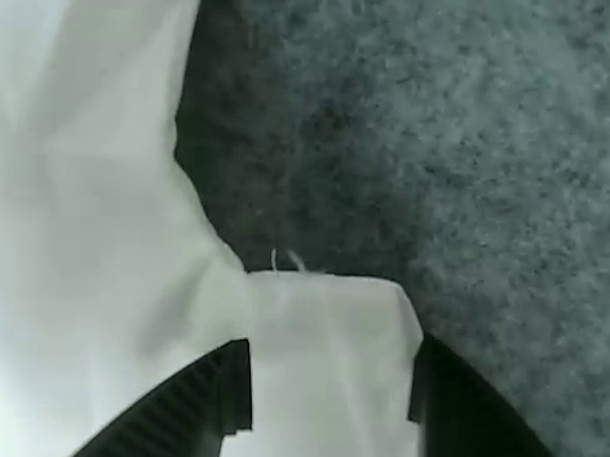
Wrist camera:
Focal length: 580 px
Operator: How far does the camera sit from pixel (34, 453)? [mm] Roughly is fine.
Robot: 154 mm
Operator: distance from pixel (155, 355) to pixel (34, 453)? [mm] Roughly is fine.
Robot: 45 mm
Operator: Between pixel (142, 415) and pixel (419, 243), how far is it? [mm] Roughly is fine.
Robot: 70 mm
